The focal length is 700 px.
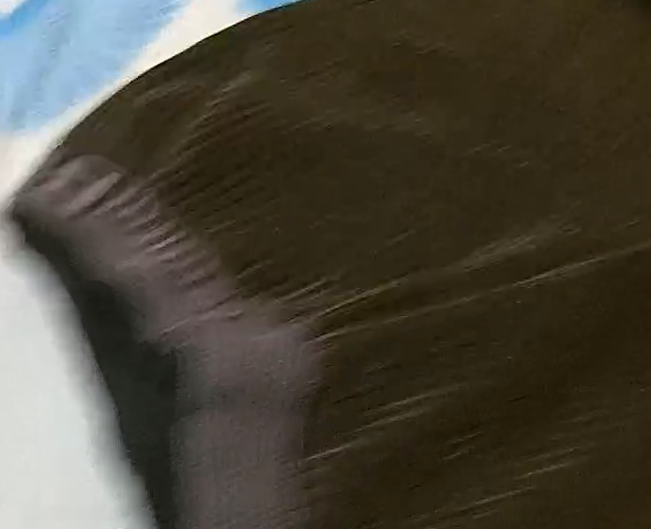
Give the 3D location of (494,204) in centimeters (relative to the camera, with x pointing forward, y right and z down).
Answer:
(31.4, 7.7, -2.9)

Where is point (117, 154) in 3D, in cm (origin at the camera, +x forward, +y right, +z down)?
(32.2, -9.7, -5.4)

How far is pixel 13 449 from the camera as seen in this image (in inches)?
10.20

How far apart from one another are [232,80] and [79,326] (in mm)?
151

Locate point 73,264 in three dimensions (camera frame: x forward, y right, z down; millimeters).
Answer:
(297, -111, -2)

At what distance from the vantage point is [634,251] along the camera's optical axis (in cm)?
30.1

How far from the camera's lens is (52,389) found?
275mm

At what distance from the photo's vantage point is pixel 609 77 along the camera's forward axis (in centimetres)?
37.2

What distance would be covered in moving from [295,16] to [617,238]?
22.5 centimetres

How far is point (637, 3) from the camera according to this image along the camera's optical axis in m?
0.410

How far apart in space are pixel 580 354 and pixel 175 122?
0.212m

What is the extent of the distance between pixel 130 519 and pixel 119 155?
0.169 meters

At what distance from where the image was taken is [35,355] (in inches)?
11.20

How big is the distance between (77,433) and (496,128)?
0.803 ft

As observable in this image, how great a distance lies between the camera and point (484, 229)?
30.5cm

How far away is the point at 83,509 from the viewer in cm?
24.6

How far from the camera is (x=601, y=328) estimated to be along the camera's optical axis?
277 millimetres
